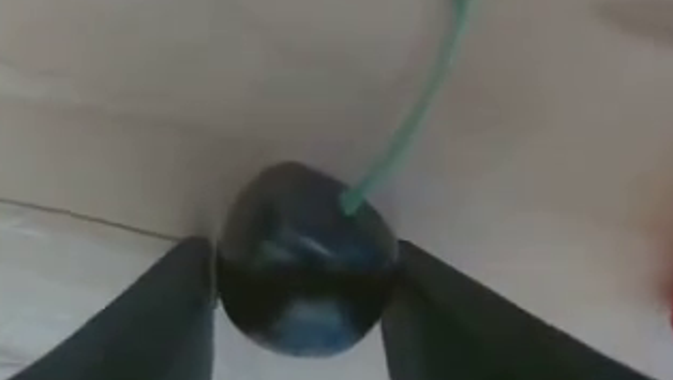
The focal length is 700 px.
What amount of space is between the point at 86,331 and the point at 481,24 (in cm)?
6.3

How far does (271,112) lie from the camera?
9.5cm

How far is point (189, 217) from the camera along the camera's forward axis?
0.328 ft

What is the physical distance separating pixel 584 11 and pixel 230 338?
70 millimetres

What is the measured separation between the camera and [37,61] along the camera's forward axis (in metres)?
0.087

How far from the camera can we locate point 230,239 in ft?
0.316

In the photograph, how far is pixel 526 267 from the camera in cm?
11.3

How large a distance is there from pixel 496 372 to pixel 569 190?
1.99 inches

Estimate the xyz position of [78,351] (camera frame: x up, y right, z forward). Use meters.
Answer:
(-0.015, -0.025, 0.065)

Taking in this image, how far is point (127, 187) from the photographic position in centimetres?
9.6

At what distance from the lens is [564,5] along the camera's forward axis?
0.096 metres

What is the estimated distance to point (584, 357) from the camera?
6.6cm

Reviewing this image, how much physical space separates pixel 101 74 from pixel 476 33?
5.0 centimetres

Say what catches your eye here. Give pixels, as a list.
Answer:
- dark round cherry (305,258)

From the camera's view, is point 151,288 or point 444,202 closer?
point 151,288

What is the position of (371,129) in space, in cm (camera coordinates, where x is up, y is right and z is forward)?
(0.8, 0.5, 9.9)

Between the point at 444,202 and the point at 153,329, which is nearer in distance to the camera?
the point at 153,329

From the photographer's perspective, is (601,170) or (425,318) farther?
(601,170)
